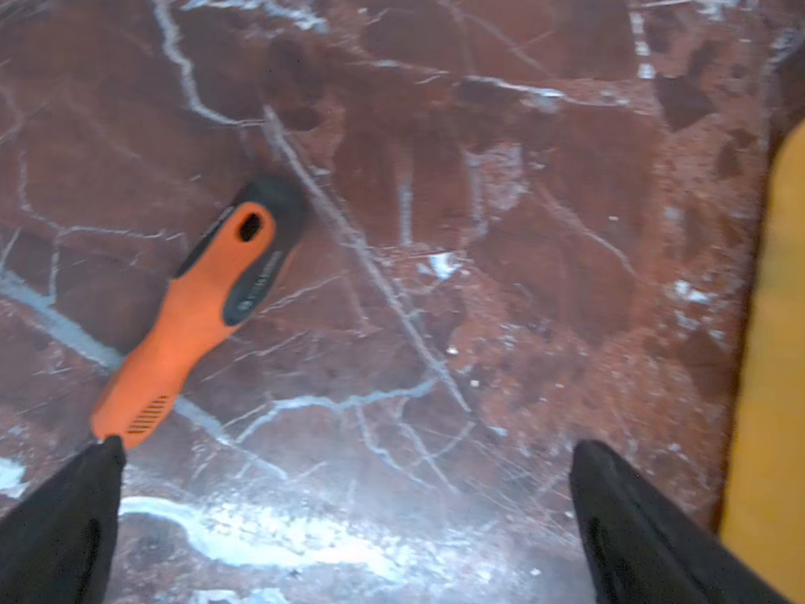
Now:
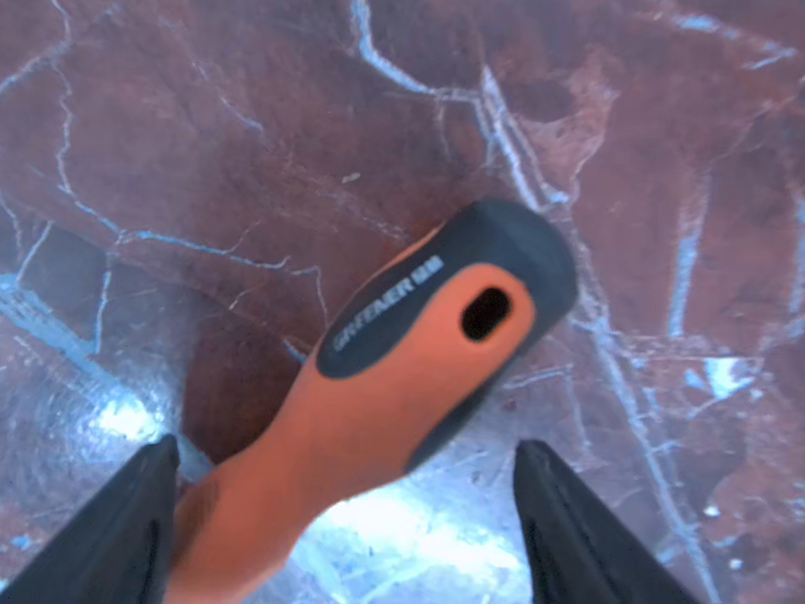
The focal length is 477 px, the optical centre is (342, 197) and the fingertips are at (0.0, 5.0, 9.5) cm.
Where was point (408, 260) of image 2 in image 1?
[219, 213]
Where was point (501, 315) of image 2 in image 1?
[258, 226]
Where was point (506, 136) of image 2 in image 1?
[284, 142]
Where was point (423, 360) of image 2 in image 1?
[219, 255]
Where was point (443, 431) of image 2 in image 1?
[237, 292]
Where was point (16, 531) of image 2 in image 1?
[11, 424]
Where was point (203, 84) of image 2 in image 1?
[101, 137]
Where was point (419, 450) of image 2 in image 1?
[226, 305]
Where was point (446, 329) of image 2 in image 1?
[229, 238]
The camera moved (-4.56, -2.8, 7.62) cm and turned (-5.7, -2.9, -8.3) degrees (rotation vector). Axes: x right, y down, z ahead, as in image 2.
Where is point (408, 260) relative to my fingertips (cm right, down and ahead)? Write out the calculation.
Match in image 1: (219, 213)
Lens distortion: small
Corrected for the turn = (219, 213) rotated by (5.7, 2.9, 8.3) degrees = (246, 150)
Disparity in x = 246 - 408 = -162 px
Pixels from centre = 246 - 342 = -96 px
Depth = (focal length * move right - pixels from centre * move ahead) / disparity = (477 * (-4.56) - (-96) * 7.62) / (-162) = (-2175.12 - (-731.52)) / (-162) = -1443.6 / (-162) = 8.9 cm
Right of the camera = (x - centre x) * depth / focal length = (408 - 342) * 8.9 / 477 = 1.2 cm
Down from the camera = (y - centre y) * depth / focal length = (260 - 197) * 8.9 / 477 = 1.2 cm
From the fingertips = (right, down, depth) - fingertips = (1.2, 1.2, 8.9) - (0.0, 5.0, 9.5) = (1.2, -3.8, -0.6) cm
Between the fingers? no
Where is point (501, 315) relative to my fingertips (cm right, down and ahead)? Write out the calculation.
Match in image 1: (258, 226)
Lens distortion: small
Corrected for the turn = (258, 226) rotated by (5.7, 2.9, 8.3) degrees = (283, 168)
Disparity in x = 283 - 501 = -218 px
Pixels from centre = 283 - 342 = -59 px
Depth = (focal length * move right - pixels from centre * move ahead) / disparity = (477 * (-4.56) - (-59) * 7.62) / (-218) = (-2175.12 - (-449.58)) / (-218) = -1725.54 / (-218) = 7.9 cm
Right of the camera: about 2.7 cm
Down from the camera: about 1.8 cm
From the fingertips = (right, down, depth) - fingertips = (2.7, 1.8, 7.9) - (0.0, 5.0, 9.5) = (2.7, -3.2, -1.6) cm
Between the fingers? no
